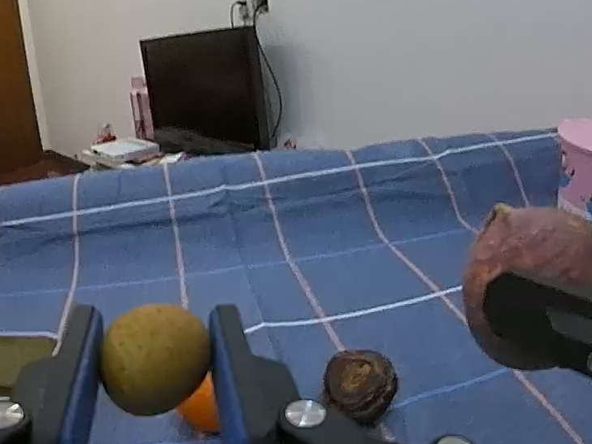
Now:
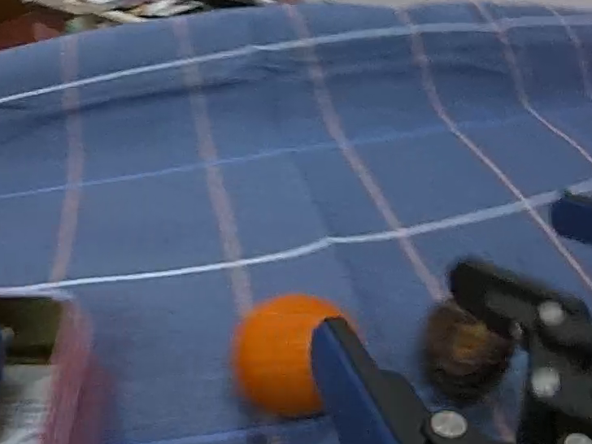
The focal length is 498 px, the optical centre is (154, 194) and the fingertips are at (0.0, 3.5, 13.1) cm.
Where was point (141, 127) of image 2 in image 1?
[130, 248]
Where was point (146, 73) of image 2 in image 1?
[136, 207]
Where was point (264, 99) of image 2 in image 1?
[228, 228]
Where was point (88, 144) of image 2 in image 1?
[86, 259]
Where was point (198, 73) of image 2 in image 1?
[177, 208]
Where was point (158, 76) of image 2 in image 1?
[144, 210]
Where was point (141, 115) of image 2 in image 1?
[129, 239]
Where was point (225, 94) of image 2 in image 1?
[196, 224]
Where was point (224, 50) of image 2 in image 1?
[198, 189]
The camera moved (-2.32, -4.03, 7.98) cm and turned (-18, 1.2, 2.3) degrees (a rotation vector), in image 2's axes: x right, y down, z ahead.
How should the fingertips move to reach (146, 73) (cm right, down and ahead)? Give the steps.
Same point in image 1: (136, 207)
Lens distortion: too large to triangulate
Depth ≈ 35.5 cm
Right of the camera ≈ -0.6 cm
Down from the camera ≈ -8.8 cm
Offset = (right, down, depth) − fingertips = (-0.6, -8.8, 35.5) − (0.0, 3.5, 13.1) = (-0.6, -12.3, 22.4) cm
Between the fingers? no
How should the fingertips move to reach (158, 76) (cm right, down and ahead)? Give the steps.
Same point in image 1: (144, 210)
Lens distortion: small
Corrected for the turn = (144, 210) rotated by (18, -1.2, -2.3) degrees = (130, 50)
Parallax in x = 130 − 158 = -28 px
Pixels from centre = 130 − 154 = -24 px
Depth = (focal length × move right − pixels from centre × move ahead) / parallax = (498 × (-2.32) − (-24) × 7.98) / (-28) = (-1155.36 − (-191.52)) / (-28) = -963.84 / (-28) = 34.4 cm
Right of the camera ≈ 0.3 cm
Down from the camera ≈ -8.4 cm
Offset = (right, down, depth) − fingertips = (0.3, -8.4, 34.4) − (0.0, 3.5, 13.1) = (0.3, -11.9, 21.3) cm
Between the fingers? no
